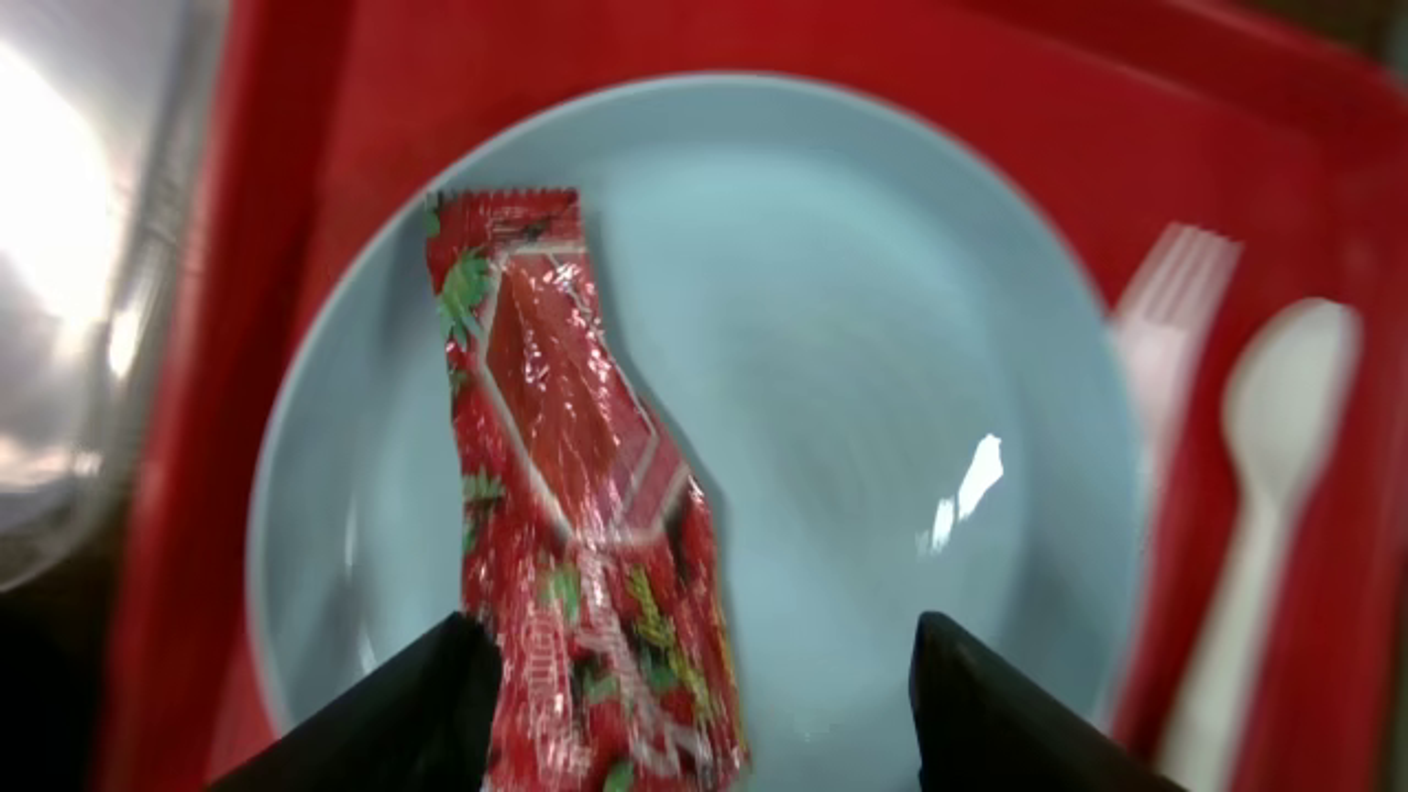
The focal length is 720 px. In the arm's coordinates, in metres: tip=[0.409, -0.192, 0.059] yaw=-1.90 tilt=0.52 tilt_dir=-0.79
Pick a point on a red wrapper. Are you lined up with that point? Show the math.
Red wrapper: at (588, 590)
Going straight down, the gripper lands at: (643, 571)
Error right in the image ≈ -0.010 m
Error up in the image ≈ -0.004 m
Image right, in the arm's axes = (cos(yaw), sin(yaw)) = (cos(-1.90), sin(-1.90)) = (-0.323, -0.946)
Image up, in the arm's axes = (-sin(yaw), cos(yaw)) = (0.946, -0.323)
Move = error right × image right + error up × image up = -0.010 × (-0.323, -0.946) + (-0.004) × (0.946, -0.323) = (-0.001, 0.011) m
Target = tip + move = (0.409, -0.192) + (-0.001, 0.011) = (0.408, -0.181) m
Distance to move = √((-0.001)² + 0.011²) = 0.011 m
Lined up (within 0.02 m)? 0.011 < 0.02, so yes
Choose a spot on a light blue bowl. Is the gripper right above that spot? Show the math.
Light blue bowl: at (859, 331)
Going straight down, the gripper lands at: (643, 571)
Error right in the image ≈ 0.054 m
Error up in the image ≈ 0.050 m
Image right, in the arm's axes = (cos(yaw), sin(yaw)) = (cos(-1.90), sin(-1.90)) = (-0.323, -0.946)
Image up, in the arm's axes = (-sin(yaw), cos(yaw)) = (0.946, -0.323)
Move = error right × image right + error up × image up = 0.054 × (-0.323, -0.946) + 0.050 × (0.946, -0.323) = (0.030, -0.067) m
Target = tip + move = (0.409, -0.192) + (0.030, -0.067) = (0.439, -0.259) m
Distance to move = √(0.030² + (-0.067)²) = 0.073 m
Lined up (within 0.02 m)? 0.073 ≥ 0.02, so no
